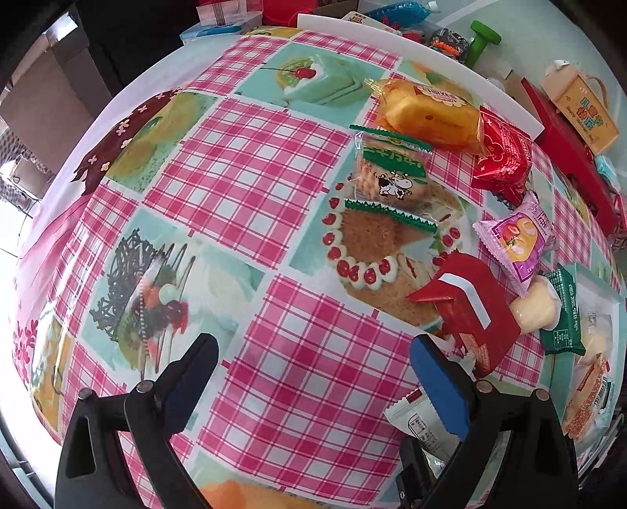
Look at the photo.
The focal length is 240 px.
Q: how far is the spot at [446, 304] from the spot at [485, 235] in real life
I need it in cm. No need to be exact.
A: 7 cm
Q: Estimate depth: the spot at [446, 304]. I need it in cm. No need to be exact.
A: 12 cm
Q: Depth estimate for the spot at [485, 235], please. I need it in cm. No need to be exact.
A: 14 cm
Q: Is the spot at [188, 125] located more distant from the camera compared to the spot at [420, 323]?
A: Yes
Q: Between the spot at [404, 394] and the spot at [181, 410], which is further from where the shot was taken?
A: The spot at [404, 394]
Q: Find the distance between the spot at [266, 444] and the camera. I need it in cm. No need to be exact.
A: 11 cm
